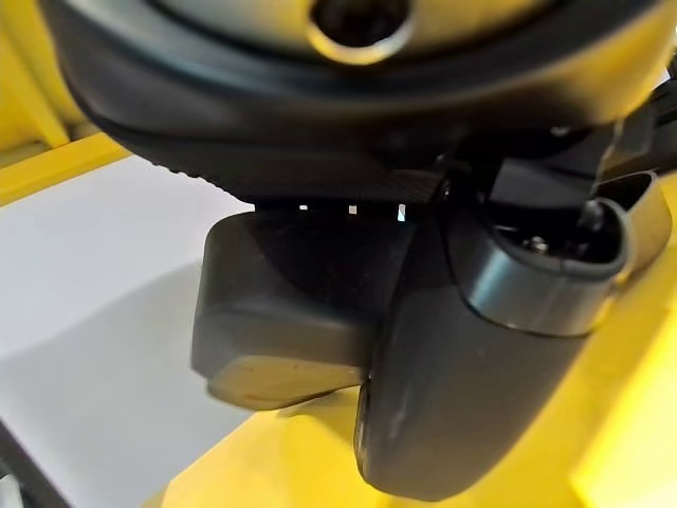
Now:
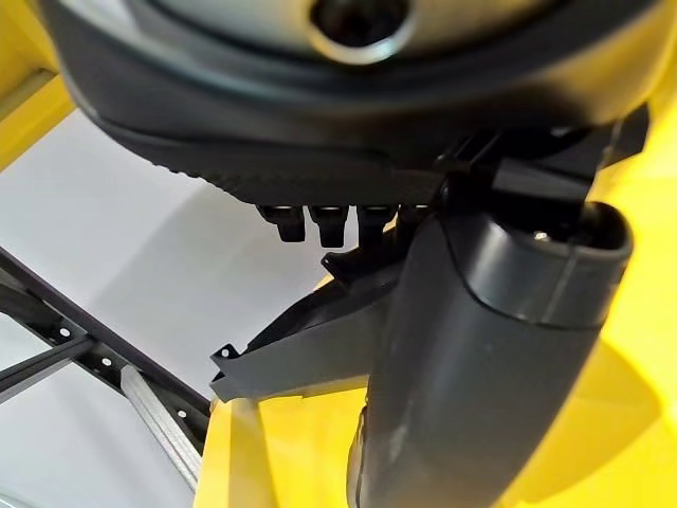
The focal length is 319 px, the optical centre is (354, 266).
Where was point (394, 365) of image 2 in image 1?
on the gripper
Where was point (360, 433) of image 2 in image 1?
on the gripper
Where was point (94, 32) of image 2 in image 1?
on the gripper
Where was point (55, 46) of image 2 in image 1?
on the gripper
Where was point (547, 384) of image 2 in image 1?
on the gripper
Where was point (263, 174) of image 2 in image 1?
on the gripper
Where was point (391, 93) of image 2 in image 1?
on the gripper
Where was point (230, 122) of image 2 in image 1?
on the gripper
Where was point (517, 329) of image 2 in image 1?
on the gripper
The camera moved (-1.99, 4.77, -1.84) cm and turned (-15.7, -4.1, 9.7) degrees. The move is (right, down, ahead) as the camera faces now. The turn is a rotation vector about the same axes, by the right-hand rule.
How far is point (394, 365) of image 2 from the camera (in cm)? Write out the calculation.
Same point in image 1: it moves with the camera, so can't triangulate
Estimated depth ≈ 7.4 cm
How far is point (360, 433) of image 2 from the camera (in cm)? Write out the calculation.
Same point in image 1: it moves with the camera, so can't triangulate
Estimated depth ≈ 9.6 cm
